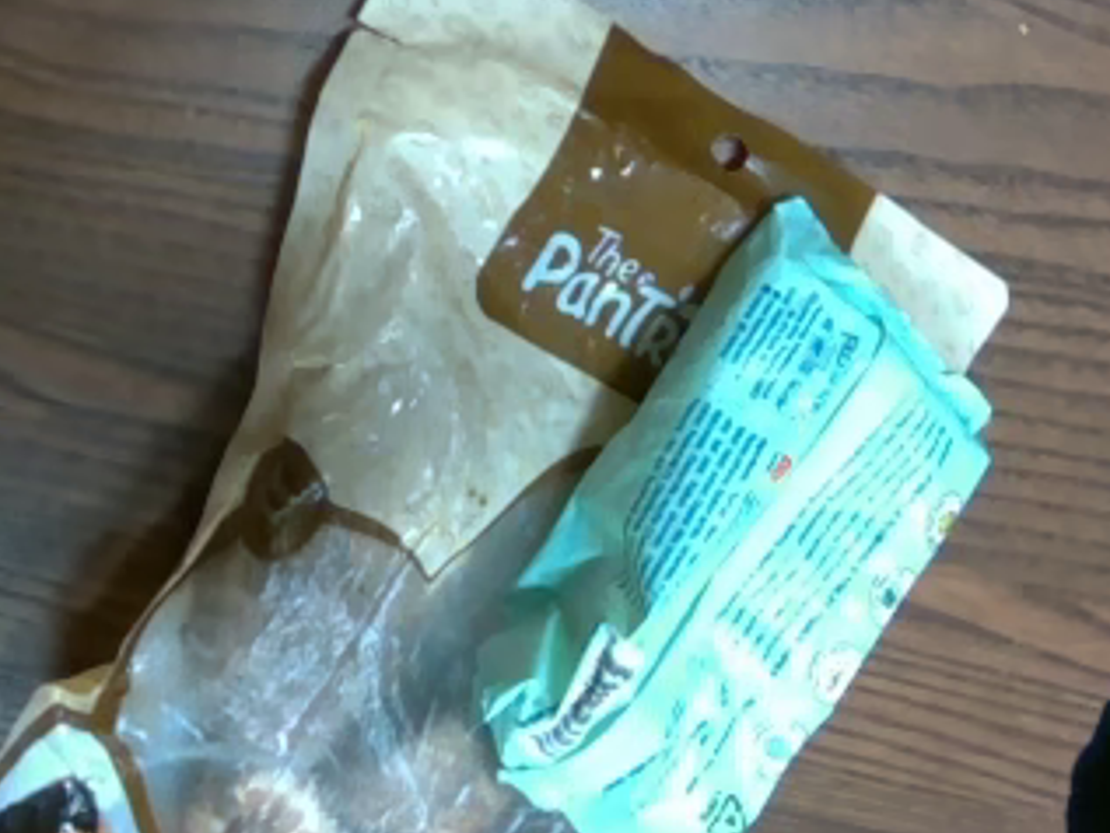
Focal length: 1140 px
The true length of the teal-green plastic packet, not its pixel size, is twelve centimetres.
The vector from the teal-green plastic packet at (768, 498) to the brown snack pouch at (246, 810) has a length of twelve centimetres.
